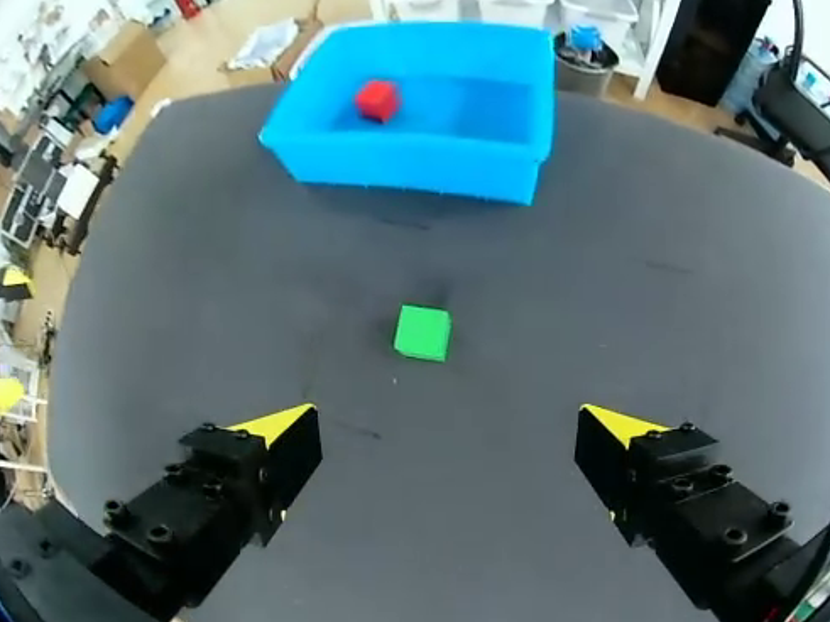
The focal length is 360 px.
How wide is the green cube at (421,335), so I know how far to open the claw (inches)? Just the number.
1.3
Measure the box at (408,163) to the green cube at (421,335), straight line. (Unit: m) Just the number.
0.126
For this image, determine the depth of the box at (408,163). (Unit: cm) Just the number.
25.1
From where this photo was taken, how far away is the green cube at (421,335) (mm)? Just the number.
217
